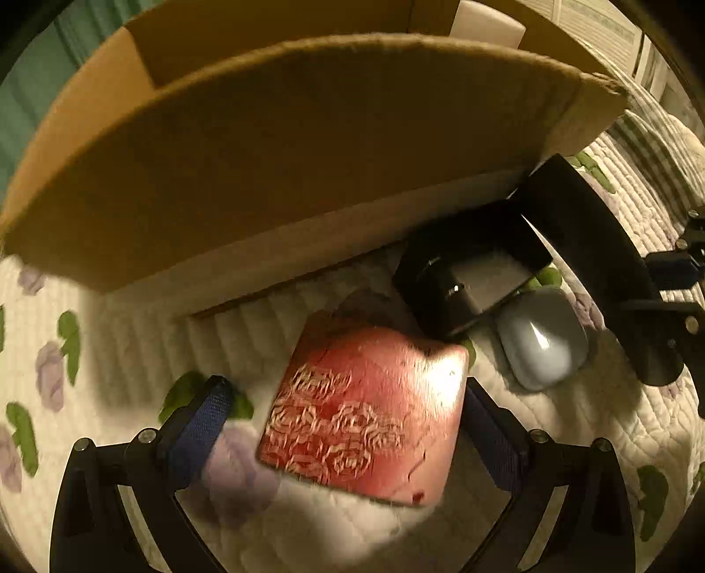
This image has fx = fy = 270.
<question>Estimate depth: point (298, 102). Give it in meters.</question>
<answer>0.032 m.</answer>
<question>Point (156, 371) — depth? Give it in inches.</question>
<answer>4.1 in.</answer>
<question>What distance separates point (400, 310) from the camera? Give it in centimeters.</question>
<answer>11.2 cm.</answer>
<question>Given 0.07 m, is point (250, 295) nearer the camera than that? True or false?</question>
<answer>False.</answer>
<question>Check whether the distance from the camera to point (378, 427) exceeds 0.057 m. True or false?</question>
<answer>True.</answer>
